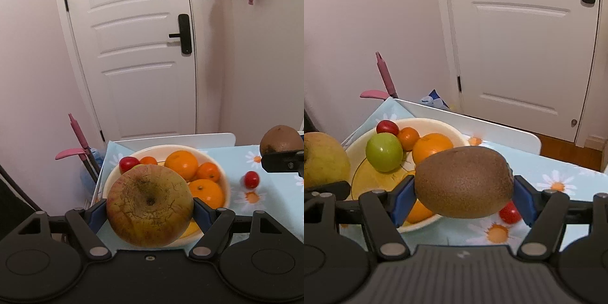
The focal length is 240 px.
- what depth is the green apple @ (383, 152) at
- 32.9 cm
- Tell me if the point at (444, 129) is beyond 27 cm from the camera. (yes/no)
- yes
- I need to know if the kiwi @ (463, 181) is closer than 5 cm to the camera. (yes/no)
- no
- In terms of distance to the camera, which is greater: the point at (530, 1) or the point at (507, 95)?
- the point at (507, 95)
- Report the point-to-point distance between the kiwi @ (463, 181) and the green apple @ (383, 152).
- 23.1 cm
